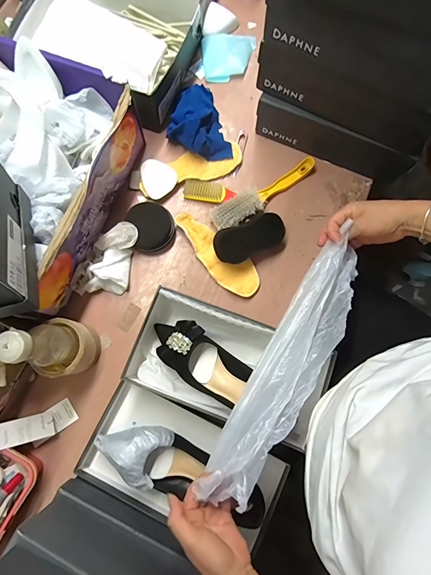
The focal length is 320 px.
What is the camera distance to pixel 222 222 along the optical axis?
1.957 feet

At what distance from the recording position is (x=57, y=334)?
0.497 meters

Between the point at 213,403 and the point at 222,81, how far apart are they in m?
0.646

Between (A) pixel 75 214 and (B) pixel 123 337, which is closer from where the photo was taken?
(A) pixel 75 214

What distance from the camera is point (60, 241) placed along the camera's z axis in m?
0.475

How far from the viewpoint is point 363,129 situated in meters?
0.549

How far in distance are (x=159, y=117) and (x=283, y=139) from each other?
25.1 centimetres

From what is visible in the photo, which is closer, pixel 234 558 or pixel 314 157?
pixel 234 558

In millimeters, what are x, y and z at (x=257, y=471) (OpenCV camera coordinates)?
(53, 233, 410)

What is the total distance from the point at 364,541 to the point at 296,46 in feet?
1.940

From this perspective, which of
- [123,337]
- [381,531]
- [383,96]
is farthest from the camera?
[123,337]

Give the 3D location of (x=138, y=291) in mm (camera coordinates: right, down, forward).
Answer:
(-143, 7, 607)

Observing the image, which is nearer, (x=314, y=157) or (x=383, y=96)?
(x=383, y=96)

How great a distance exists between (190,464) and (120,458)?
0.367 ft

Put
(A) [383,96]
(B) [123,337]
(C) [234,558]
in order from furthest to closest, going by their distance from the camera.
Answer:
(B) [123,337]
(A) [383,96]
(C) [234,558]

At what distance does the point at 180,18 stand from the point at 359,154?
46.1cm

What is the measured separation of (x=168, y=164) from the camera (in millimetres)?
632

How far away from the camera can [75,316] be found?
59.1cm

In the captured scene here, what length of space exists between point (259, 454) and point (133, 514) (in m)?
0.220

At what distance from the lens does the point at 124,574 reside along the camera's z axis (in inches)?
14.91

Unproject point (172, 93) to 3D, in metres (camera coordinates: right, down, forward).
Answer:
(-0.086, -0.384, 0.644)

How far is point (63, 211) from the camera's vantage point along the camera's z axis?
50.9cm

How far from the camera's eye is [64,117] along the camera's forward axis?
52.9 cm
